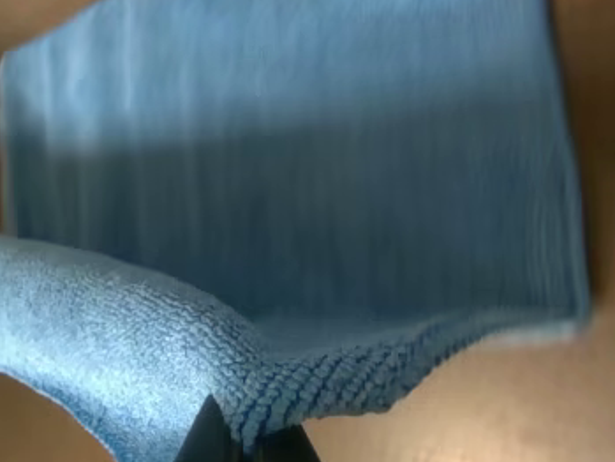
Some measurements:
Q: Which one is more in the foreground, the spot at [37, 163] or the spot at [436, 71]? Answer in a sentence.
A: Of the spot at [37, 163] and the spot at [436, 71], the one in front from the camera's view is the spot at [436, 71].
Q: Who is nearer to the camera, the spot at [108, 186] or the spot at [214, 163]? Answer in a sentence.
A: Of the spot at [214, 163] and the spot at [108, 186], the one nearer the lens is the spot at [214, 163].
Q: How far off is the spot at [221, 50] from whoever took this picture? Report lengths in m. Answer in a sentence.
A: From the viewpoint of this photo, the spot at [221, 50] is 0.221 meters away.
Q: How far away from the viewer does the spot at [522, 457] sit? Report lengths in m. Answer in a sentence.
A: The depth at the spot at [522, 457] is 0.159 meters.
